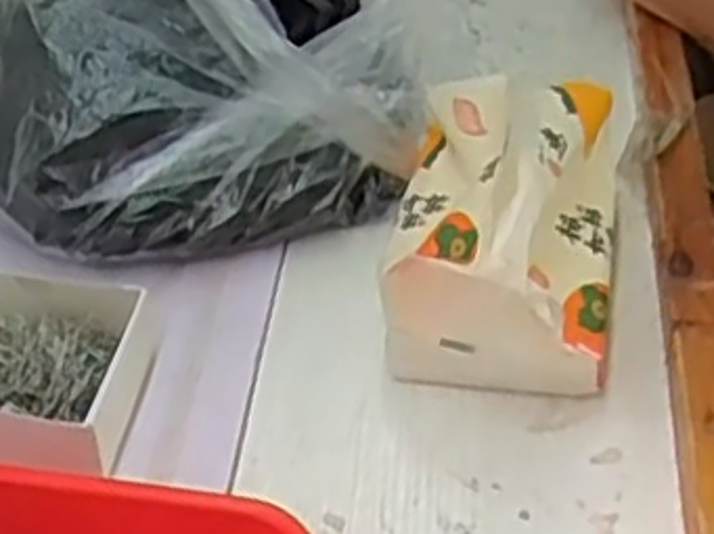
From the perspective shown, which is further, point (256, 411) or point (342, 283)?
point (342, 283)

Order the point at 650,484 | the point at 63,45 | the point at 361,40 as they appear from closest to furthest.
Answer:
the point at 650,484
the point at 63,45
the point at 361,40

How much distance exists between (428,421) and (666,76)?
0.242 meters

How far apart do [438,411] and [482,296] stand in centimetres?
6.3

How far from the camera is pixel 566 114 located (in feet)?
1.759

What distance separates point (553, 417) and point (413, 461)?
6.2cm

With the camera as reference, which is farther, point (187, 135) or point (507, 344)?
point (187, 135)

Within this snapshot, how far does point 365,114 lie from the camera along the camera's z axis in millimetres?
584

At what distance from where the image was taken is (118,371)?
508 mm

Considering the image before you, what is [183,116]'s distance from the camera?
56.8cm

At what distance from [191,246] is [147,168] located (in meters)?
0.043

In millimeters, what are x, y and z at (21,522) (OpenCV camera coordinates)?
(-125, 95, 458)

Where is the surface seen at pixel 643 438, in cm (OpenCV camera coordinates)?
(11.8, 7.0, 51.4)

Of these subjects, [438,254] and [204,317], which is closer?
[438,254]

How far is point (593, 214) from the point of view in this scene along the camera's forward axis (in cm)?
55.5

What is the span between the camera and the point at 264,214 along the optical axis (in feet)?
1.904

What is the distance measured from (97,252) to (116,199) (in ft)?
0.102

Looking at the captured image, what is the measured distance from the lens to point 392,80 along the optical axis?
61.0 centimetres

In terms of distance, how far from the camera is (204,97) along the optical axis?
22.09 inches

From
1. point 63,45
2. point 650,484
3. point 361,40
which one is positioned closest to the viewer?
point 650,484

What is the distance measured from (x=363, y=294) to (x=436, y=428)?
0.281 feet

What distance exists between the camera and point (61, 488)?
0.451 m

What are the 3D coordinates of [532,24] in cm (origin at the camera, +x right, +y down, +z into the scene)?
(11.0, -15.2, 76.0)
